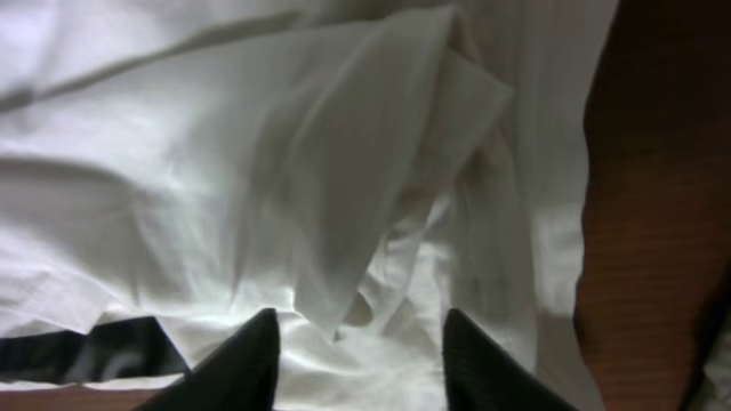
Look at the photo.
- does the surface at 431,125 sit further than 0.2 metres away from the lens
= No.
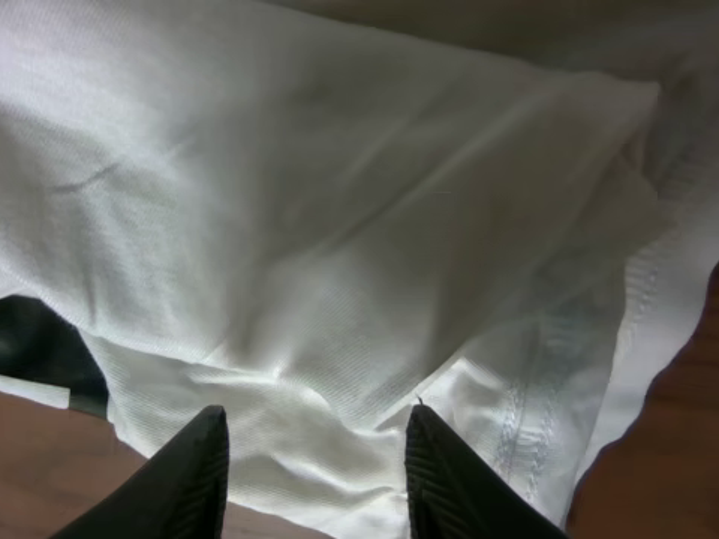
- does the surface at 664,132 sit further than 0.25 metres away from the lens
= No.
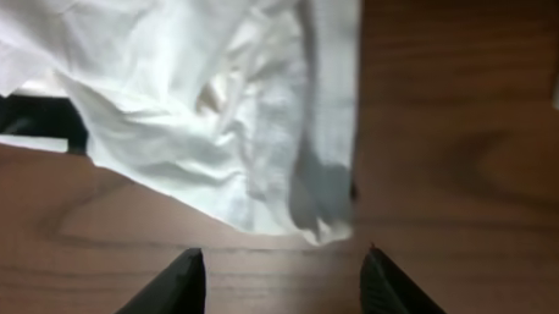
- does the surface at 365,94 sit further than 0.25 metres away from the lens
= No.
